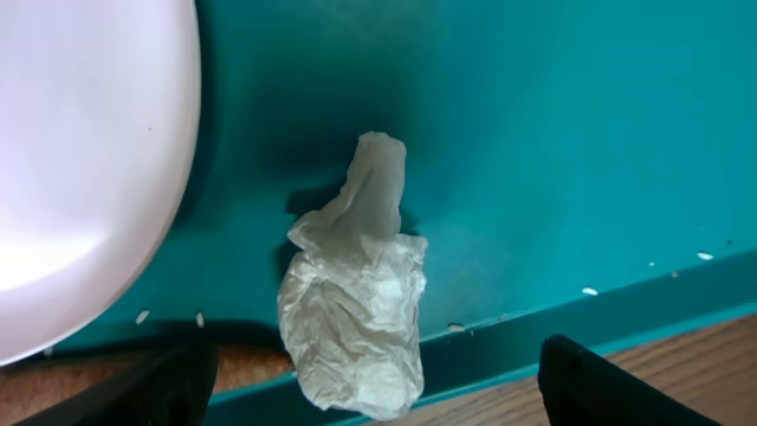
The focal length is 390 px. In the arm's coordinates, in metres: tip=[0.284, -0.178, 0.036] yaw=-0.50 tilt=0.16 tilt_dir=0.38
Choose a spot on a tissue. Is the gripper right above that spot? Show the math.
Tissue: at (353, 284)
Going straight down, the gripper lands at: (369, 306)
Gap right in the image ≈ -0.005 m
Gap up in the image ≈ 0.007 m
Image right, in the arm's axes = (cos(yaw), sin(yaw)) = (cos(-0.50), sin(-0.50)) = (0.878, -0.479)
Image up, in the arm's axes = (-sin(yaw), cos(yaw)) = (0.479, 0.878)
Move = gap right × image right + gap up × image up = -0.005 × (0.878, -0.479) + 0.007 × (0.479, 0.878) = (-0.001, 0.009) m
Goal = tip + move = (0.284, -0.178) + (-0.001, 0.009) = (0.283, -0.169) m
Distance to move = √((-0.001)² + 0.009²) = 0.009 m
Lined up (within 0.02 m)? 0.009 < 0.02, so yes
